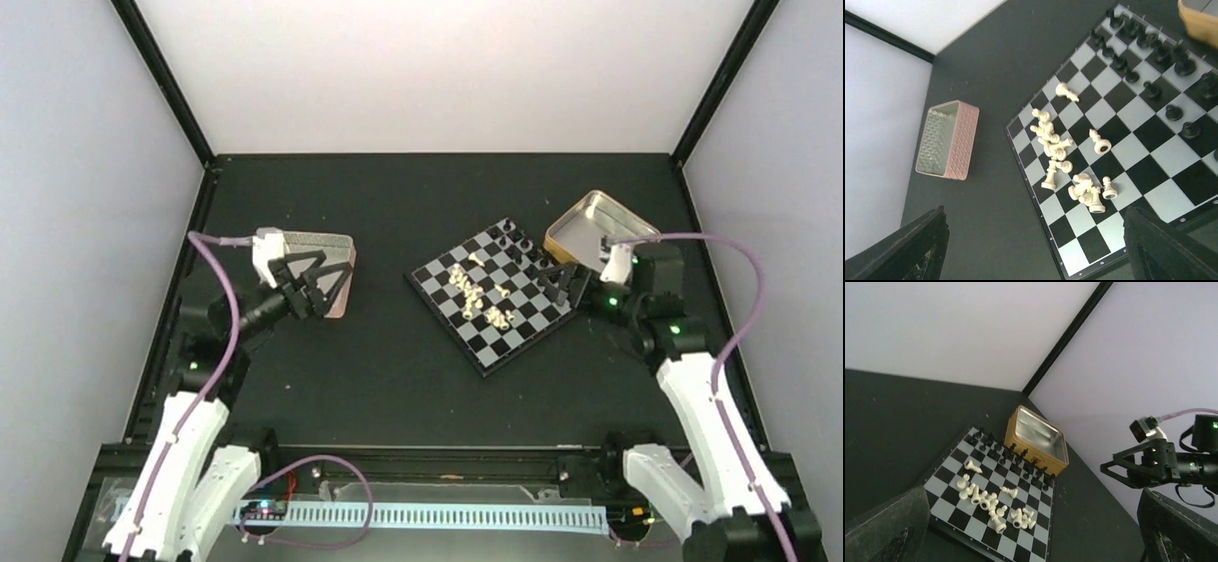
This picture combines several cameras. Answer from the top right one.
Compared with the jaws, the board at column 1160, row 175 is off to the right.
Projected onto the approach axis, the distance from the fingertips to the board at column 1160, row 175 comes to twelve centimetres.
